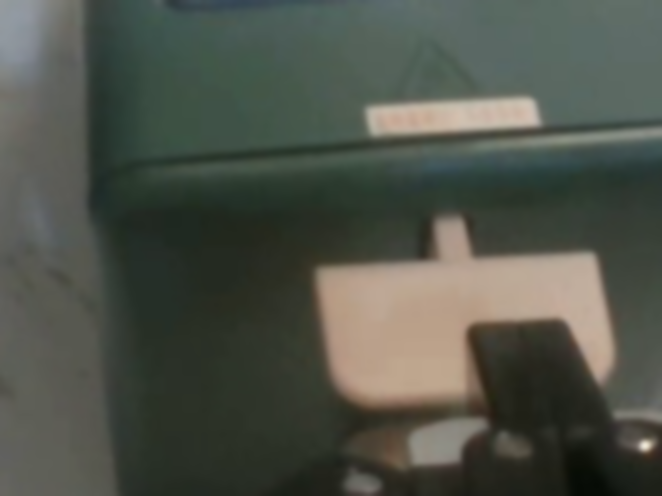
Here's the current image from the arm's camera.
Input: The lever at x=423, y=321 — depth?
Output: Looks like 24.1 centimeters.
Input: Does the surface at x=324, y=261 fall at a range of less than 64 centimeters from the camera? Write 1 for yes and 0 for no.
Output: 1
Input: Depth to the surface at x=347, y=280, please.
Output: 24.3 centimeters or so.
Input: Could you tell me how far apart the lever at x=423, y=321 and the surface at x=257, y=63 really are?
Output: Around 5.5 centimeters.
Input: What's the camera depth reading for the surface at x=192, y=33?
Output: 25.2 centimeters from the camera.
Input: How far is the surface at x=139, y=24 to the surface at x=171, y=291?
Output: approx 5.0 centimeters
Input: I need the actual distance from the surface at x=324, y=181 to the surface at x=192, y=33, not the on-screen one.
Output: The distance is about 3.8 centimeters.
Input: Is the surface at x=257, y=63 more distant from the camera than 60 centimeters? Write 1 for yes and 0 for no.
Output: 0
